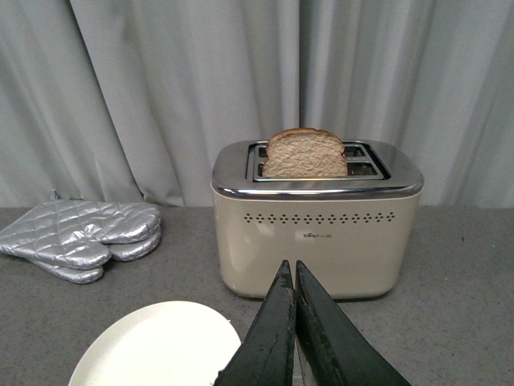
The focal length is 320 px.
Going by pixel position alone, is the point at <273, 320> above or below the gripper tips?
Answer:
below
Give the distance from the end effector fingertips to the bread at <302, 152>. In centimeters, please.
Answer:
27.9 cm
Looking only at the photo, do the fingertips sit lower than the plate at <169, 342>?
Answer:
no
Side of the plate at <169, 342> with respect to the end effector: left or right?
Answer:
left
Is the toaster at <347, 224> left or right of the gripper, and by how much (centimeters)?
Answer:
9.2 cm to the right
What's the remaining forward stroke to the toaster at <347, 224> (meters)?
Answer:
0.220 m
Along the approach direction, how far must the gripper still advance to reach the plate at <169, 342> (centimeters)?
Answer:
17.1 cm
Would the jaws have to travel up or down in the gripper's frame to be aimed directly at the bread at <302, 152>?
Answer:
down
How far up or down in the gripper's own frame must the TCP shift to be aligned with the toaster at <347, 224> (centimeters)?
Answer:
13.7 cm down
